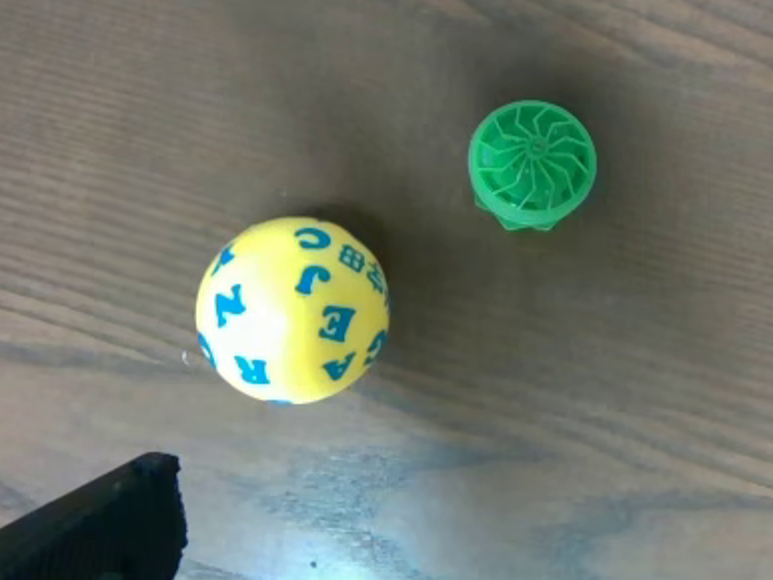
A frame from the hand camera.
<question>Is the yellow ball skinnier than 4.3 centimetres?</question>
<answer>no</answer>
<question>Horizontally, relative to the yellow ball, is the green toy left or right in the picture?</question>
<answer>right</answer>
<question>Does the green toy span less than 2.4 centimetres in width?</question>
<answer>no</answer>
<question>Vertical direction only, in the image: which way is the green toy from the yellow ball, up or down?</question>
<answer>up</answer>
